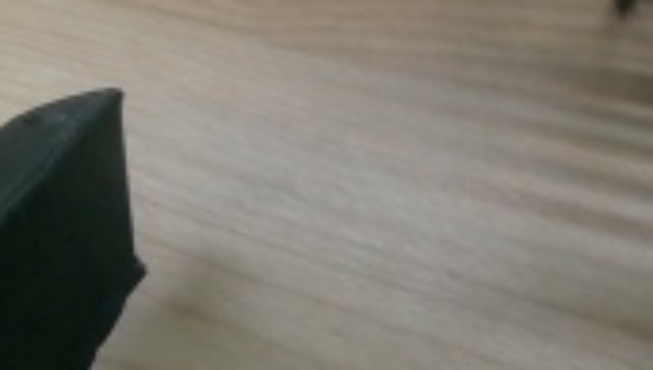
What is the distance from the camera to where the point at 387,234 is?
11.0 cm

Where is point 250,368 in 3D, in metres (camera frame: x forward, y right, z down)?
(0.106, -0.009, 0.022)

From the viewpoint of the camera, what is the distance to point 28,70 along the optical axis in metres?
0.129

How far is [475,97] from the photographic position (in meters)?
0.116

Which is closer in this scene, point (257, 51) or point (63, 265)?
point (63, 265)

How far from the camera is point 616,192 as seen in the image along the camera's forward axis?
0.107 metres

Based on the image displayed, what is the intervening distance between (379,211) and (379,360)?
1.9 centimetres

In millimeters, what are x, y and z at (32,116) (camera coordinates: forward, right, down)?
(85, -29, -7)

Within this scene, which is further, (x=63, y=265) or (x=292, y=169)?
(x=292, y=169)

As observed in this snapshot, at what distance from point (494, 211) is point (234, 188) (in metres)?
0.035

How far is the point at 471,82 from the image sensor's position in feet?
0.383

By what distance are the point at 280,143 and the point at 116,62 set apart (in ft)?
0.098

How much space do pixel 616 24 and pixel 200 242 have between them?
0.218 ft

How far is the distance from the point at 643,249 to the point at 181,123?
0.065 meters

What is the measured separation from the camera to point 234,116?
0.120 metres

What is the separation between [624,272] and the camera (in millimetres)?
103

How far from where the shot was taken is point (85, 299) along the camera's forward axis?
3.24 inches

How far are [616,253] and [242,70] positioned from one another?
0.059 metres

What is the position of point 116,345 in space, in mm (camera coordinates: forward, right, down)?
(110, -26, 20)

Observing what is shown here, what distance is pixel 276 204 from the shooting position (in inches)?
4.49
